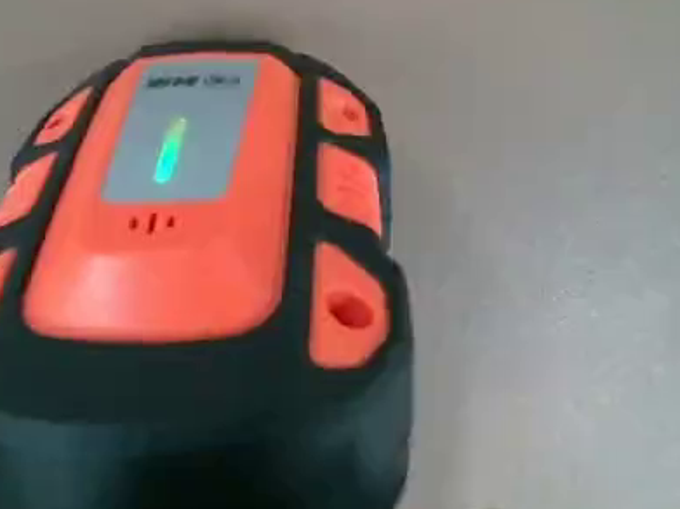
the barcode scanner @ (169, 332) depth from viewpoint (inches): 3.0
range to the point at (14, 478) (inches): 2.7
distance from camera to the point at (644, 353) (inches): 7.2
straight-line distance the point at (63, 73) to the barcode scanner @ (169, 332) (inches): 4.0
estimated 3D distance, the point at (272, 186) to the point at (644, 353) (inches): 5.1
